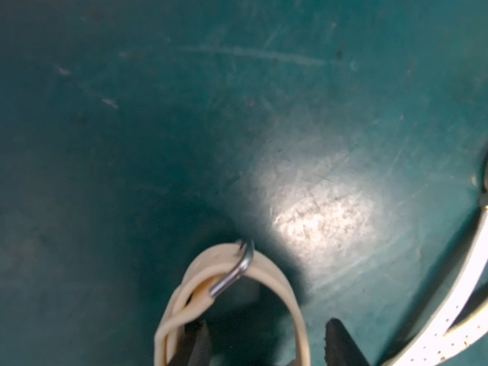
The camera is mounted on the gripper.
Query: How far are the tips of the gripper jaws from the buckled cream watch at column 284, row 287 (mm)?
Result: It's 14 mm.
